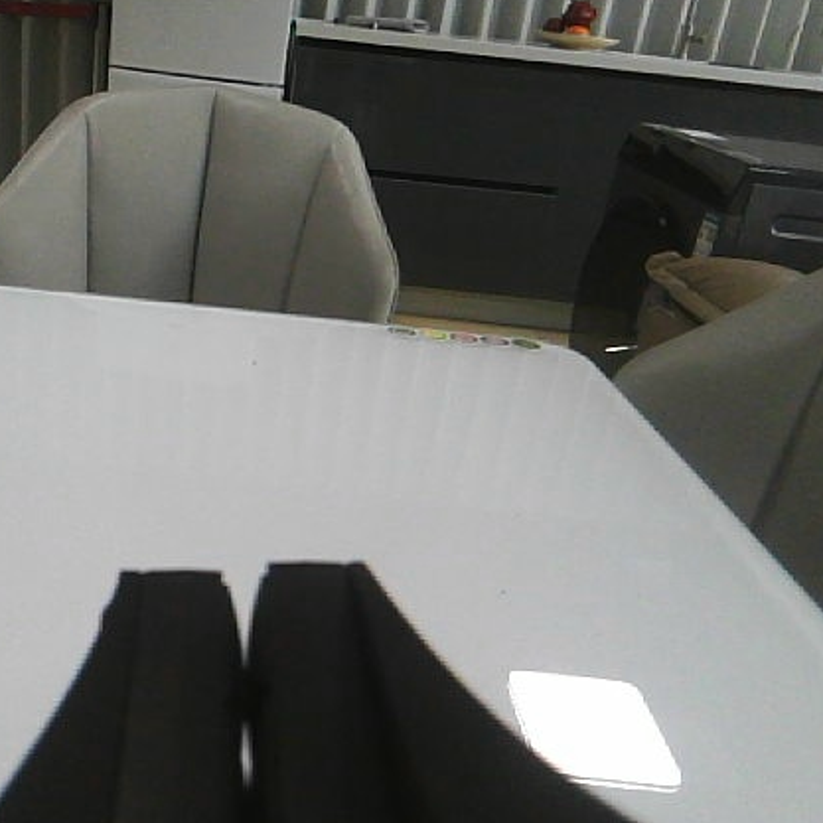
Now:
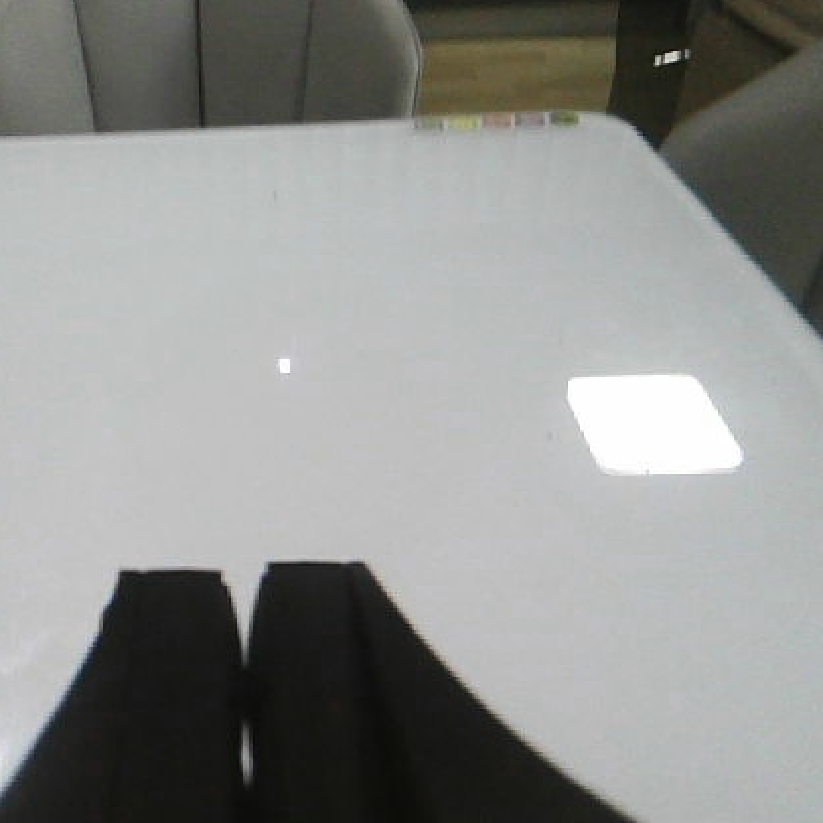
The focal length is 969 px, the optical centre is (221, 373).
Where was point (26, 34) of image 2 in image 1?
[39, 209]
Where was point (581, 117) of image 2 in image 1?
[543, 346]
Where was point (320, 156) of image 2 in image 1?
[301, 339]
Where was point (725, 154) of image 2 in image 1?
[676, 388]
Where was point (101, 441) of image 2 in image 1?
[60, 537]
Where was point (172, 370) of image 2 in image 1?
[139, 486]
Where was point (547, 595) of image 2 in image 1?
hidden
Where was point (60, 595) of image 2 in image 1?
out of view
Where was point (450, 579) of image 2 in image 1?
hidden
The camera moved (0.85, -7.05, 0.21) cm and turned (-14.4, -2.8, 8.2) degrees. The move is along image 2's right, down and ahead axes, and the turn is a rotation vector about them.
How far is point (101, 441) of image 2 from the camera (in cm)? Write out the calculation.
Match in image 1: (60, 537)
Lens distortion: small
Corrected for the turn = (60, 537) rotated by (14.4, 2.8, -8.2) degrees = (117, 310)
Shift in y = 310 − 441 = -131 px
Pixels from centre = 310 − 373 = -63 px
Depth = (focal length × move down − pixels from centre × move ahead) / shift = (969 × (-7.05) − (-63) × 0.21) / (-131) = (-6831.45 − (-13.23)) / (-131) = -6818.22 / (-131) = 52.0 cm
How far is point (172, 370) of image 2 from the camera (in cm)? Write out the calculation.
Match in image 1: (139, 486)
Lens distortion: small
Corrected for the turn = (139, 486) rotated by (14.4, 2.8, -8.2) degrees = (186, 249)
Shift in y = 249 − 370 = -121 px
Pixels from centre = 249 − 373 = -124 px
Depth = (focal length × move down − pixels from centre × move ahead) / shift = (969 × (-7.05) − (-124) × 0.21) / (-121) = (-6831.45 − (-26.04)) / (-121) = -6805.41 / (-121) = 56.2 cm
